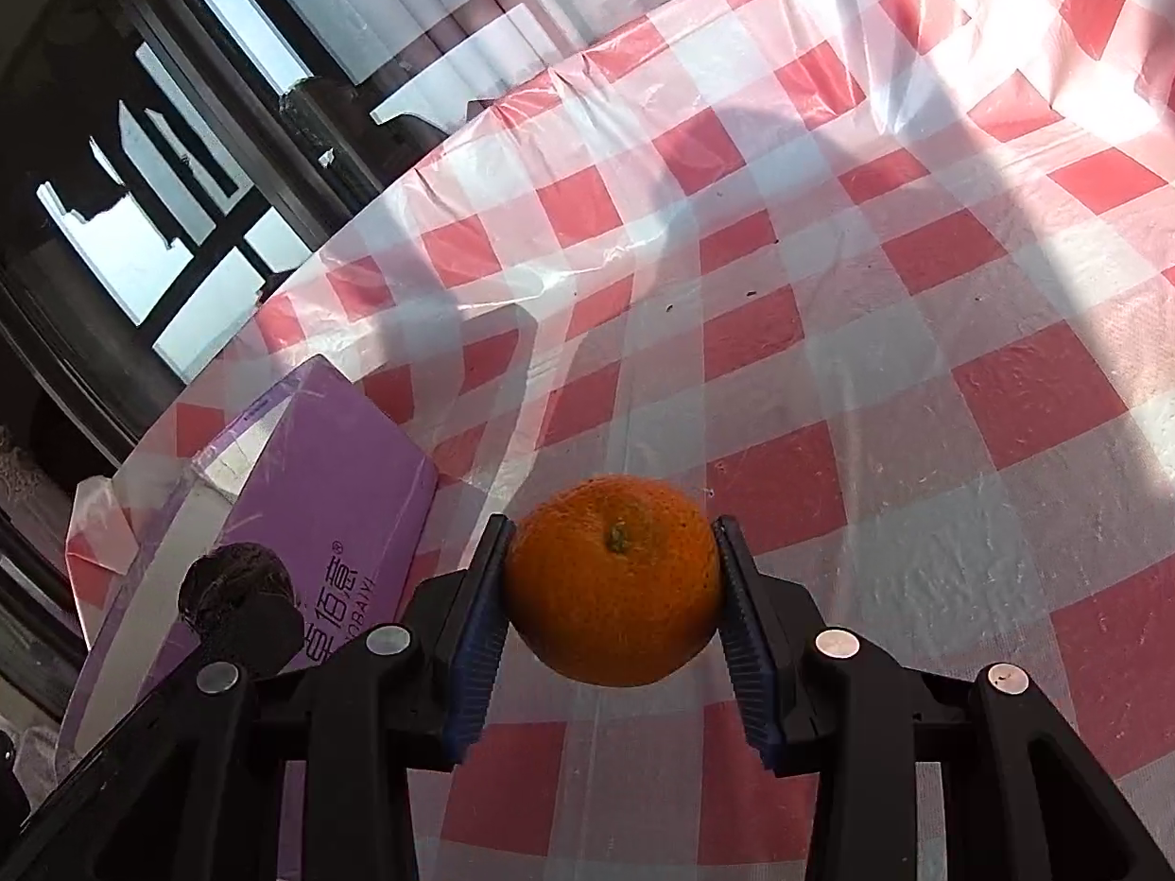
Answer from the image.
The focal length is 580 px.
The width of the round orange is 4 cm.
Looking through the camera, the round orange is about 9 cm away.
